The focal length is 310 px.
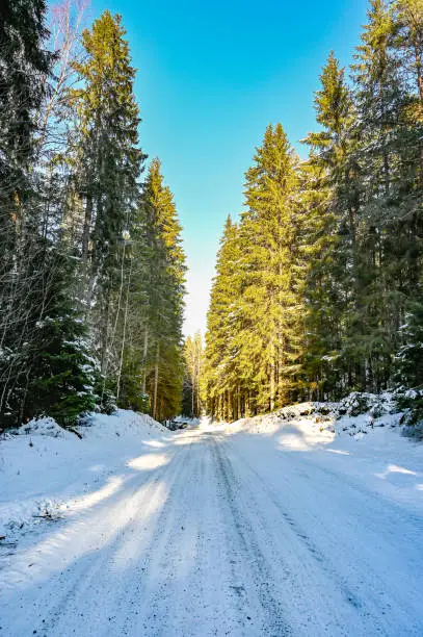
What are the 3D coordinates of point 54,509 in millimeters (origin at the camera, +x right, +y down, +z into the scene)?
(-2043, 2483, 4000)

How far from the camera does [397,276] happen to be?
13.3 meters

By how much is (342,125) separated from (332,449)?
605 inches

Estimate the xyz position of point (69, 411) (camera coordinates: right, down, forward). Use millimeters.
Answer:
(-3889, 2540, 8391)

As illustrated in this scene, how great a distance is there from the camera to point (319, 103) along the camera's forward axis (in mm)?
15703

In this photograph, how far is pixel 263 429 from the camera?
15.2 metres

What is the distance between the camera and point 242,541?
3.00 meters

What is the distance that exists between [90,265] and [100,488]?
34.7ft

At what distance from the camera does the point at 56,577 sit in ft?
8.00

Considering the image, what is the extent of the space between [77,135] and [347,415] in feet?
43.0

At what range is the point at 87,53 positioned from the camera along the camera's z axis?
36.3ft

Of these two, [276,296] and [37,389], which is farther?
[276,296]

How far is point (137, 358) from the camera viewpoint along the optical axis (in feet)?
69.8

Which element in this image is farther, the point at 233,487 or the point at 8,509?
the point at 233,487

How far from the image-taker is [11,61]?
23.7ft

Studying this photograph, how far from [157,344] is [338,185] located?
51.2 ft

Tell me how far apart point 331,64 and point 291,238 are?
8.81 meters

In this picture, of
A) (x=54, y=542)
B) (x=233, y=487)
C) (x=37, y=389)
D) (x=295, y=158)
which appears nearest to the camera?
(x=54, y=542)

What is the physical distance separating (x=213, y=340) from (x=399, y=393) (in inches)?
913

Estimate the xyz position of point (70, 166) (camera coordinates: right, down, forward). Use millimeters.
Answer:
(-5524, -5951, 12008)

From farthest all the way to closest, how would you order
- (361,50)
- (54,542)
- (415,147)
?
(361,50) → (415,147) → (54,542)

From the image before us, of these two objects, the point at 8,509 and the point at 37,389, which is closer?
the point at 8,509

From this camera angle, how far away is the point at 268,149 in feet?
62.4
